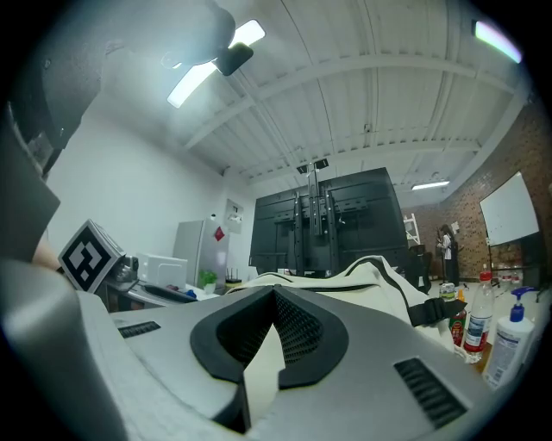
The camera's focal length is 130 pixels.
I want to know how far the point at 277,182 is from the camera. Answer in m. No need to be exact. 3.39 metres.
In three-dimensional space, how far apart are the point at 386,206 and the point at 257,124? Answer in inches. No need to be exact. 84 inches.
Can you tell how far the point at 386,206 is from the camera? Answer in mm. 725 millimetres.
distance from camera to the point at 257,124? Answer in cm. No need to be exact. 184 centimetres.
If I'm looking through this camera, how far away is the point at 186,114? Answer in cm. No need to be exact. 150 centimetres.
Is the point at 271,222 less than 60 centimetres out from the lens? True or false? False.
